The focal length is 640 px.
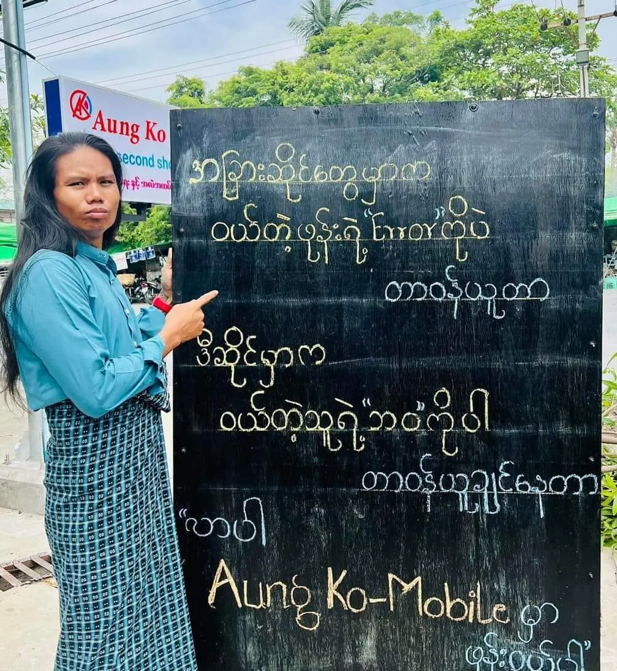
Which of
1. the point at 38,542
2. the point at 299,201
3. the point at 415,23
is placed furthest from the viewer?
the point at 415,23

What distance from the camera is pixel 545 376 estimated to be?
74.1 inches

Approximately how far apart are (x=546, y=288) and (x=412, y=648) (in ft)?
3.77

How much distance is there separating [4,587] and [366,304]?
2542mm

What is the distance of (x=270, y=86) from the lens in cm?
2475

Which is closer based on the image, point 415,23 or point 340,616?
point 340,616

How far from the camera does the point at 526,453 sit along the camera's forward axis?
1893 millimetres

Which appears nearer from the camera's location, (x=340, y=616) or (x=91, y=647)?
(x=91, y=647)

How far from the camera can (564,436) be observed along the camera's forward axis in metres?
1.88

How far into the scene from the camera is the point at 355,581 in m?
1.96

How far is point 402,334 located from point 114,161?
0.96m

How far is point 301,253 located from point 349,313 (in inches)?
9.3

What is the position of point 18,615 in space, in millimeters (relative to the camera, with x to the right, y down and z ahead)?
(-1342, 1295, 2962)

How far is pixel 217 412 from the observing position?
1982 mm

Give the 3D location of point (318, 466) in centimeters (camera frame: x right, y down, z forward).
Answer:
(3, 40, 197)

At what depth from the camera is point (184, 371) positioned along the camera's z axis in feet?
6.51

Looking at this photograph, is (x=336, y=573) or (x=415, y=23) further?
(x=415, y=23)

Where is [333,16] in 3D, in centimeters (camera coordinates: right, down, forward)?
(115, -1502, 3026)

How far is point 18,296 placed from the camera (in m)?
1.55

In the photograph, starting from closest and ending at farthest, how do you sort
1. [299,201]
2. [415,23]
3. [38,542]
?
[299,201] → [38,542] → [415,23]

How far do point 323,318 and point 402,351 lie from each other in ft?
0.84

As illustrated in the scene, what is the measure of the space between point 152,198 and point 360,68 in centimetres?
2132

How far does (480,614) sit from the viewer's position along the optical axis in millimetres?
1921
